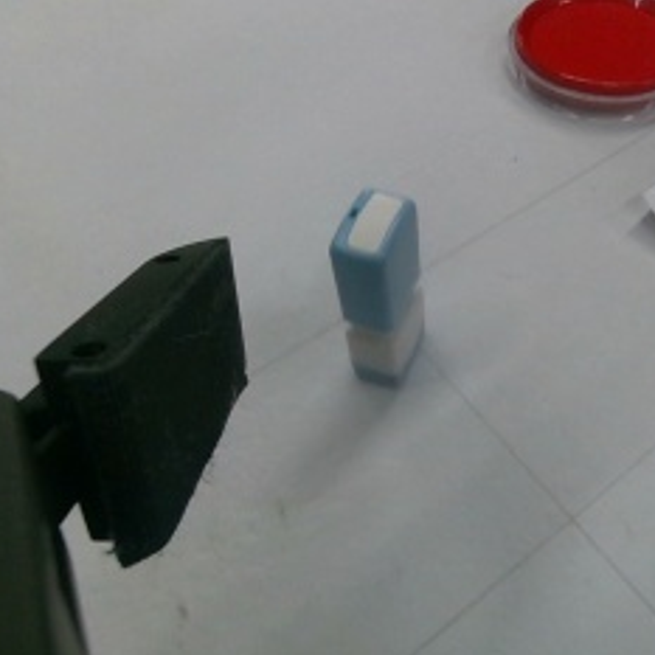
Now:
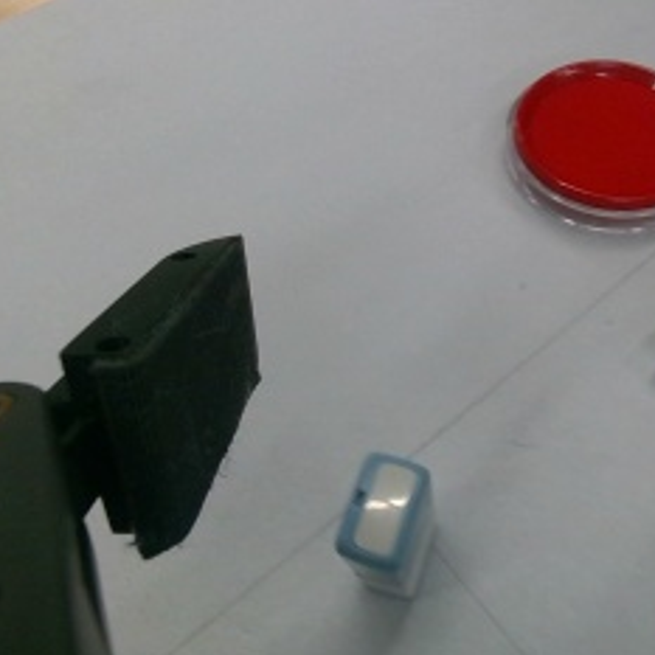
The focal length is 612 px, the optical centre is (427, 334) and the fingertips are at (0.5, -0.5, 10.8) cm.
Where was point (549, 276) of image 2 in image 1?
[542, 152]
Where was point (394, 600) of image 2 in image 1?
[382, 385]
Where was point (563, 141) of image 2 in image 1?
[559, 46]
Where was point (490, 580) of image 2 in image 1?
[473, 380]
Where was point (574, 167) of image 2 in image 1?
[569, 64]
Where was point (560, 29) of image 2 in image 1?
out of view
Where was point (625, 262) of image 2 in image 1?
[613, 144]
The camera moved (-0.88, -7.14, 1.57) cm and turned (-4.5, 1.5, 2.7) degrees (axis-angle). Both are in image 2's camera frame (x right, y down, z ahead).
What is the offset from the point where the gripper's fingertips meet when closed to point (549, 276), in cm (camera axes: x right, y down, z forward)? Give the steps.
Same point in image 1: (542, 152)
Lens distortion: small
Without the rotation = (542, 152) rotated by (4.5, -1.5, -2.7) degrees = (518, 94)
Shift in y = 94 - 276 = -182 px
Pixels from centre = 94 - 334 = -240 px
Depth = (focal length × move down - pixels from centre × move ahead) / shift = (612 × (-7.14) - (-240) × 1.57) / (-182) = (-4369.68 - (-376.8)) / (-182) = -3992.88 / (-182) = 21.9 cm
Right of the camera = (x - centre x) × depth / focal length = (549 - 427) × 21.9 / 612 = 4.4 cm
Down from the camera = (y - centre y) × depth / focal length = (276 - 334) × 21.9 / 612 = -2.1 cm
Offset = (right, down, depth) - fingertips = (4.4, -2.1, 21.9) - (0.5, -0.5, 10.8) = (3.9, -1.6, 11.1) cm
If I closed now, would that point be between the fingertips? no
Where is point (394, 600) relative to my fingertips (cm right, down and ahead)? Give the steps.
Same point in image 1: (382, 385)
Lens distortion: small
Without the rotation = (382, 385) rotated by (4.5, -1.5, -2.7) degrees = (367, 339)
Shift in y = 339 - 600 = -261 px
Pixels from centre = 339 - 334 = 5 px
Depth = (focal length × move down - pixels from centre × move ahead) / shift = (612 × (-7.14) - 5 × 1.57) / (-261) = (-4369.68 - 7.85) / (-261) = -4377.53 / (-261) = 16.8 cm
Right of the camera = (x - centre x) × depth / focal length = (394 - 427) × 16.8 / 612 = -0.9 cm
Down from the camera = (y - centre y) × depth / focal length = (600 - 334) × 16.8 / 612 = 7.3 cm
Offset = (right, down, depth) - fingertips = (-0.9, 7.3, 16.8) - (0.5, -0.5, 10.8) = (-1.4, 7.8, 6.0) cm
If I closed now, would that point be between the fingertips? no
